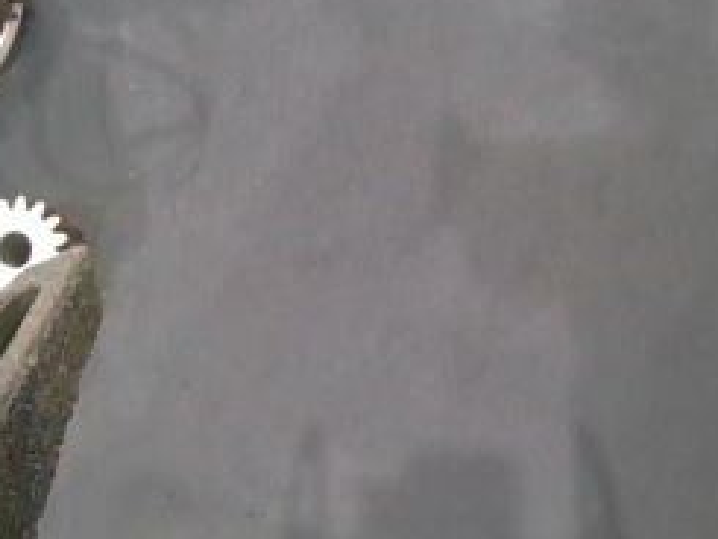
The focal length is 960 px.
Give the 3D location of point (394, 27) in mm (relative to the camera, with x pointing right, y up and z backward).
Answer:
(15, 100, -400)

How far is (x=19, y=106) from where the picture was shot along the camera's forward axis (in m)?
0.409

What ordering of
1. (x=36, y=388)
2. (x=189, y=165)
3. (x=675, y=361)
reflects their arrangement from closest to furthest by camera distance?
(x=36, y=388)
(x=675, y=361)
(x=189, y=165)

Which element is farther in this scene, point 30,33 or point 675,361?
point 30,33

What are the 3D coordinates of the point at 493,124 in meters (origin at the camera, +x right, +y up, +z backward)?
(0.055, 0.059, -0.390)

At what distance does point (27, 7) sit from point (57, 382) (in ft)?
1.128

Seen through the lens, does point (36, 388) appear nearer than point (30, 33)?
Yes

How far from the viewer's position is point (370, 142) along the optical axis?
1.290 feet

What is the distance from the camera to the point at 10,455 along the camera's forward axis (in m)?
0.098

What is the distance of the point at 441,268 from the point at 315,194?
60mm

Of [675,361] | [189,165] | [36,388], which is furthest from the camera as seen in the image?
[189,165]

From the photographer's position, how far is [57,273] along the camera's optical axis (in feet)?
0.388

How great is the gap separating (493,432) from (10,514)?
0.290 metres

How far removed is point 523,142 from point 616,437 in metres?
0.124

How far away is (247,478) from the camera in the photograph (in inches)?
14.81

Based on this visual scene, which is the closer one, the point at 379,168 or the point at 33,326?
the point at 33,326

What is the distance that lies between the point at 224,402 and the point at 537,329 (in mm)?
128

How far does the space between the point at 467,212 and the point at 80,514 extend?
0.197 meters

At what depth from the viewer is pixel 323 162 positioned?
0.394 m

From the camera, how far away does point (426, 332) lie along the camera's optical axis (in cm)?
37.9

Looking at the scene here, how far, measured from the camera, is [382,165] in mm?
391

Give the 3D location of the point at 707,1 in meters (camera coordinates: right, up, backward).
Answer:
(0.142, 0.109, -0.390)

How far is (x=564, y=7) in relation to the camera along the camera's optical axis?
0.395 m
